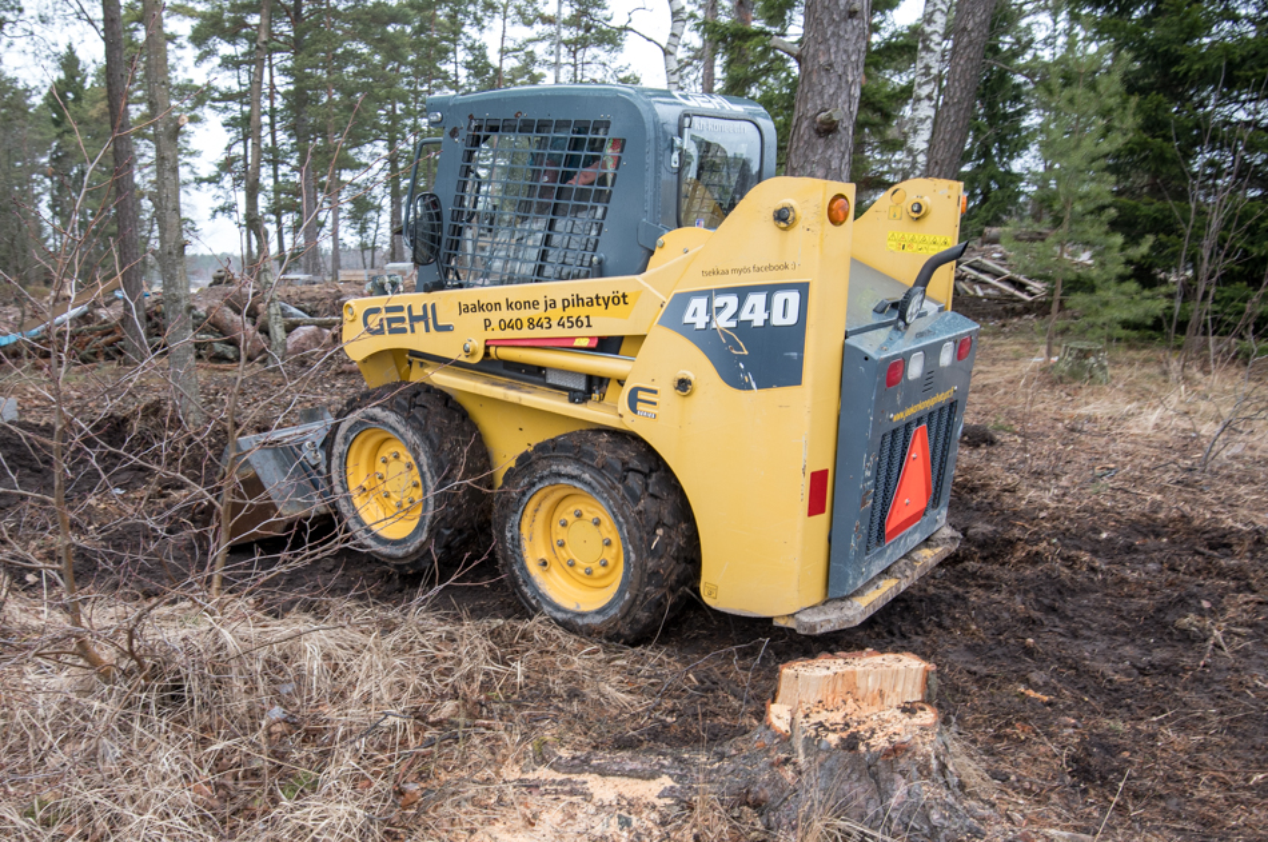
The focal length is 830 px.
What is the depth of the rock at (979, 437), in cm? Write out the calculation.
Edges: (961, 438), (997, 438)
Real span ≈ 29.9 cm
Span in pixels = 997 - 961 = 36 px
Distance from the camera = focal length × real span / span in pixels = 830 × 29.9 / 36 = 689.4 cm
